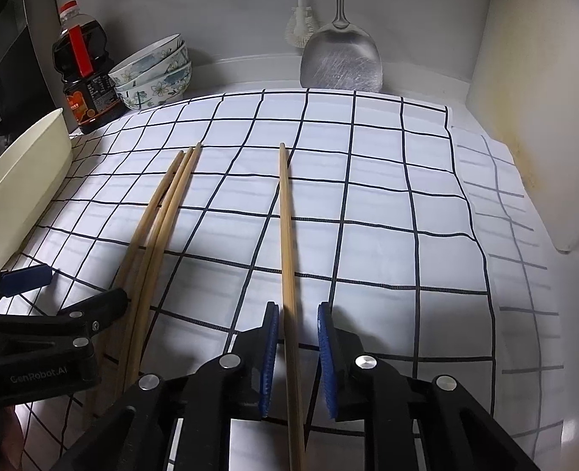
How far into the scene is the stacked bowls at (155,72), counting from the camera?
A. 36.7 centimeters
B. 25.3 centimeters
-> B
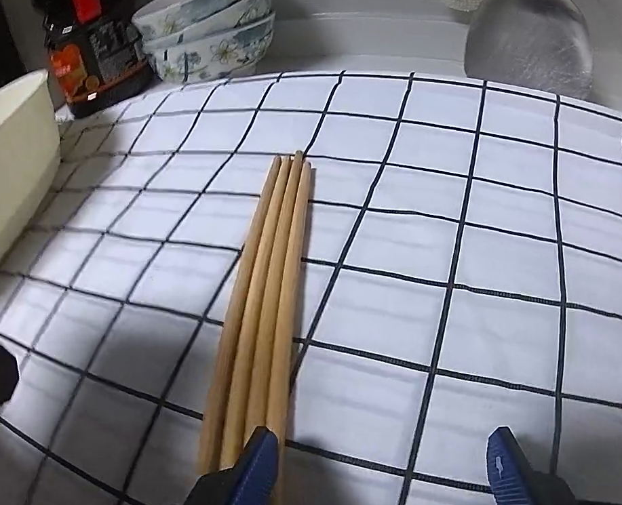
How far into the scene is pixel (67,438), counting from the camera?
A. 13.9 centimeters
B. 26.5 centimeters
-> A
